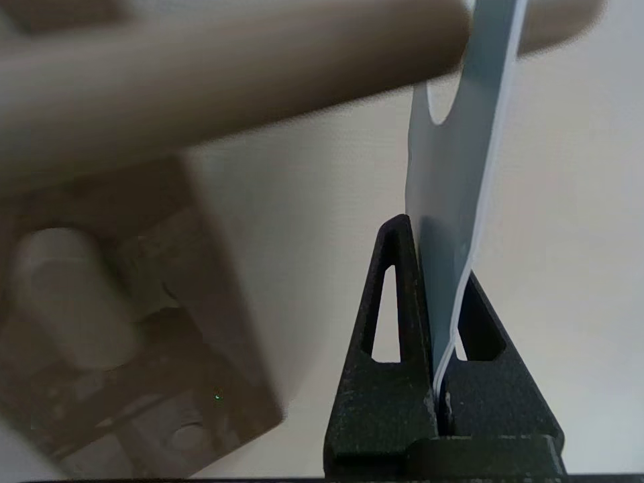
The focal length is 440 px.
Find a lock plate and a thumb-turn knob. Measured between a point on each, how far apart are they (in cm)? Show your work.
Lock plate: at (166, 282), depth ≈ 13.1 cm
Thumb-turn knob: at (68, 295), depth ≈ 11.6 cm
Offset in the image plane ≈ 1.9 cm
Depth offset = 13.1 − 11.6 = 1.5 cm
Distance = √(offset in the image plane² + depth offset²) = √(1.9² + 1.5²) = 2.4 cm
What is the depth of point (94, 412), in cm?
14.0
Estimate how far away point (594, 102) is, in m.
0.24
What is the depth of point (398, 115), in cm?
17.8
